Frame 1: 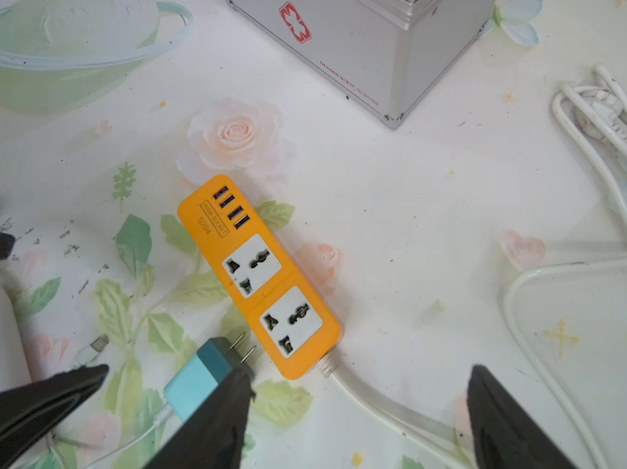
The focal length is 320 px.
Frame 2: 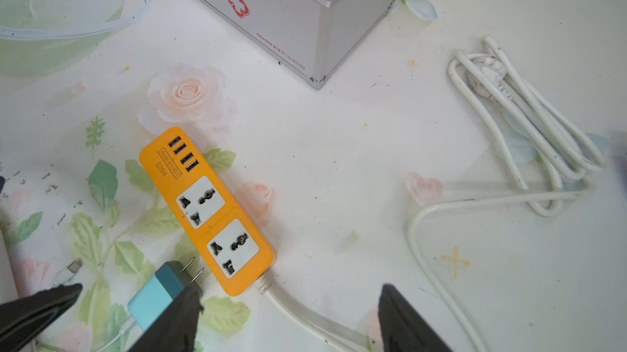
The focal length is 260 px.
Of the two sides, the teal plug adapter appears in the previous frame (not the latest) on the left.
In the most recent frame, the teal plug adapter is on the left.
